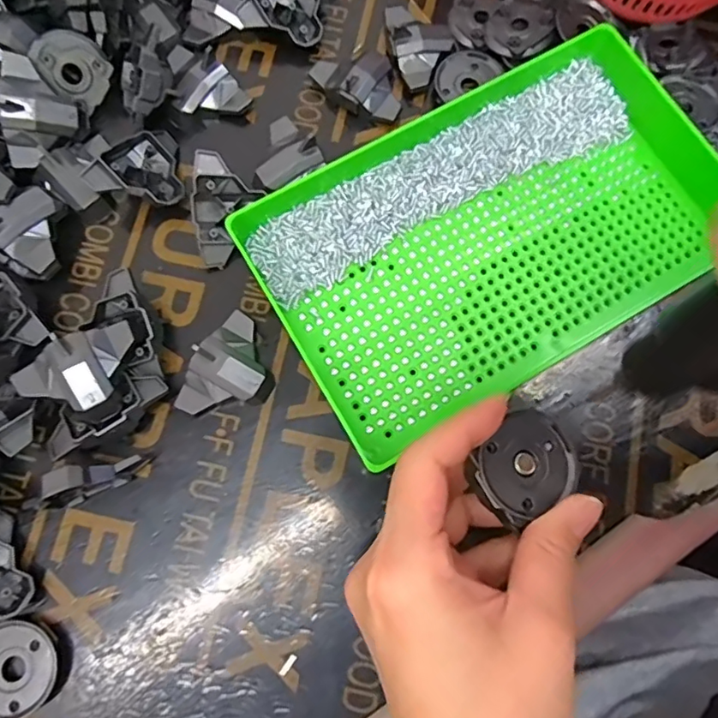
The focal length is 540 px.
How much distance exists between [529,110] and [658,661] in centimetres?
31.0

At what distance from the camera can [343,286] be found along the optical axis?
0.972ft

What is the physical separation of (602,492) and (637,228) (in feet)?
0.490

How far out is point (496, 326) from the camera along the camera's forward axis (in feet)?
0.957

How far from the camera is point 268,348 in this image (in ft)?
0.990

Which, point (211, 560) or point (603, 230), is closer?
point (211, 560)

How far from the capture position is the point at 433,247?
0.303 m

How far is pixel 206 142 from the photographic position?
13.54 inches

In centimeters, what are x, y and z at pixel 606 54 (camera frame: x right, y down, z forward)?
(14.2, -17.5, 31.2)

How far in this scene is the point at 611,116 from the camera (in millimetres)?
316

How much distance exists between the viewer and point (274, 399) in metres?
0.294

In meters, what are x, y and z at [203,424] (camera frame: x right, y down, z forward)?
(-0.083, 0.035, 0.290)

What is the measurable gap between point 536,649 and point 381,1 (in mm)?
378

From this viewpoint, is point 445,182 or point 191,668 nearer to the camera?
point 191,668

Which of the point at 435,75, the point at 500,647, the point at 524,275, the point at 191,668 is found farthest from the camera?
the point at 435,75

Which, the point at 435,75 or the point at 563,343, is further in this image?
the point at 435,75

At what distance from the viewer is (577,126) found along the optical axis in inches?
12.30

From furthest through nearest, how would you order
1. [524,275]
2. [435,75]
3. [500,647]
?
1. [435,75]
2. [524,275]
3. [500,647]

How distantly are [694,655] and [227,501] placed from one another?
0.257 m

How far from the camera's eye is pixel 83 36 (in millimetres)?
312

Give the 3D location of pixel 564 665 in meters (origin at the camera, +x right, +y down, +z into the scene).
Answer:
(0.066, 0.098, 0.174)

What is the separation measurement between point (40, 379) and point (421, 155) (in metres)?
0.233

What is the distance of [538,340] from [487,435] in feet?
0.342
